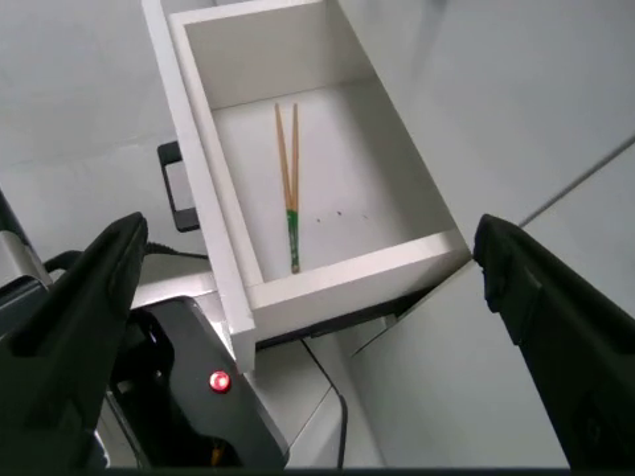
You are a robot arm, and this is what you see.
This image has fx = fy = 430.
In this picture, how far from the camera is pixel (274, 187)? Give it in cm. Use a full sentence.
The distance between the lens and pixel (274, 187) is 52.3 centimetres.
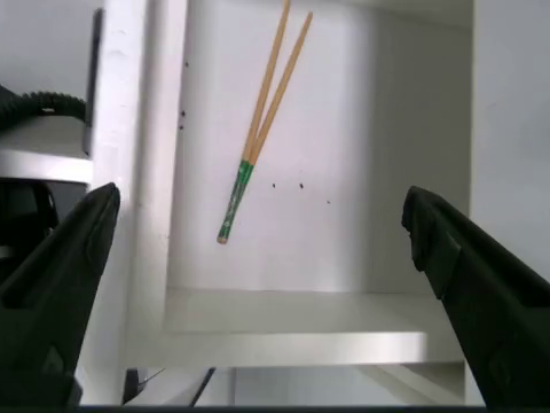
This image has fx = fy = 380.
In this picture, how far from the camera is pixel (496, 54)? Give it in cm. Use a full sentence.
The distance between the lens and pixel (496, 54) is 18.6 centimetres.
